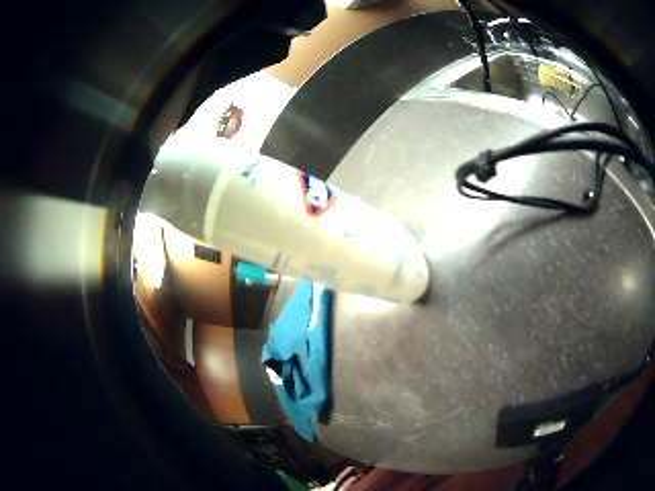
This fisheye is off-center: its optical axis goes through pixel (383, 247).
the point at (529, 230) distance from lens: 100 mm.
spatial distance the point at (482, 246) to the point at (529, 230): 44 mm.
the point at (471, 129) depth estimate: 152 mm.
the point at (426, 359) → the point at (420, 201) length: 163 mm.
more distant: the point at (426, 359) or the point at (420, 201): The point at (420, 201).
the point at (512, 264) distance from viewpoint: 105 mm.
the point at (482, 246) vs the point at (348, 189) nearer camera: The point at (482, 246).
